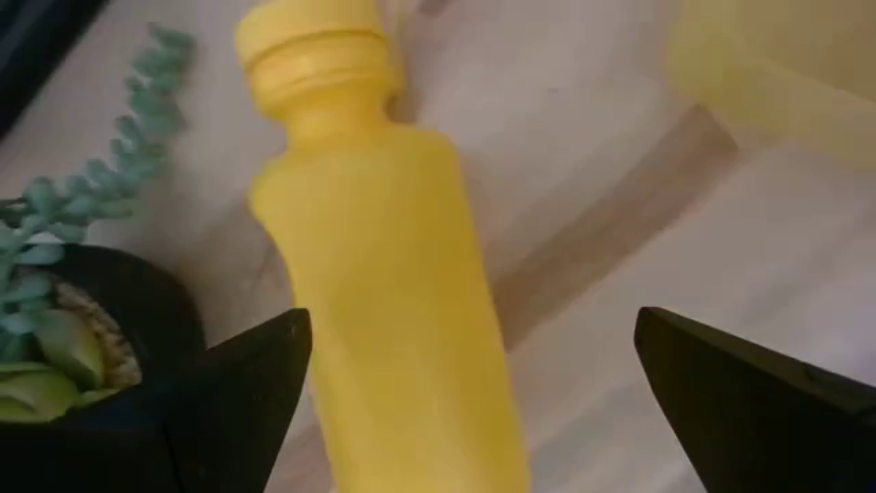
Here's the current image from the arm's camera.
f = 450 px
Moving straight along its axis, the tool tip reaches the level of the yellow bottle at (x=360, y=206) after 3 centimetres.
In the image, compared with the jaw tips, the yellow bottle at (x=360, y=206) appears higher.
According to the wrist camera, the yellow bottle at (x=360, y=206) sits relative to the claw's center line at 2 centimetres up.
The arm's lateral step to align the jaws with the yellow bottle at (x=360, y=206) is 3 centimetres left.
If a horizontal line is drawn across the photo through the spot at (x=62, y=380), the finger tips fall above it.
